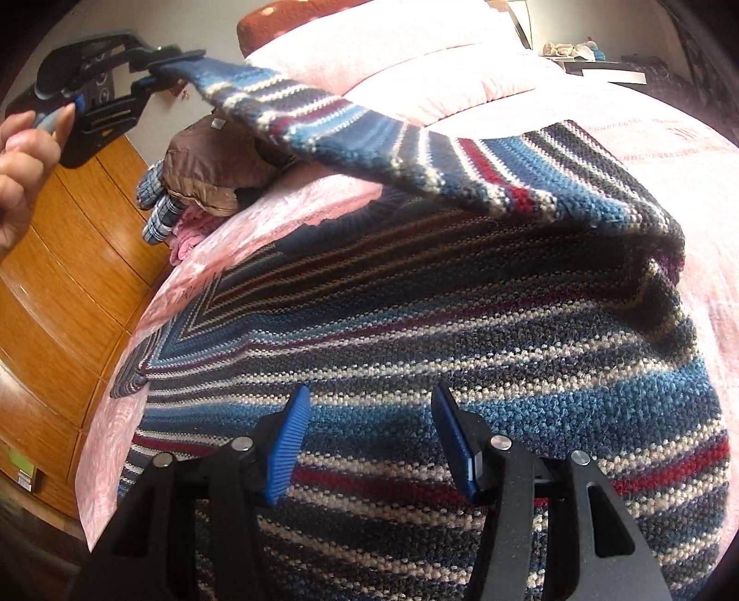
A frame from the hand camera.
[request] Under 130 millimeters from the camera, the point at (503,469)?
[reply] yes
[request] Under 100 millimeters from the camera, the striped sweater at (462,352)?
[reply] no
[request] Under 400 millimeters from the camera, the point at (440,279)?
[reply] yes
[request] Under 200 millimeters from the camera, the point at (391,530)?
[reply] yes
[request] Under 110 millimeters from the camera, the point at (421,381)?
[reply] no
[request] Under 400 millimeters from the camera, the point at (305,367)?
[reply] yes
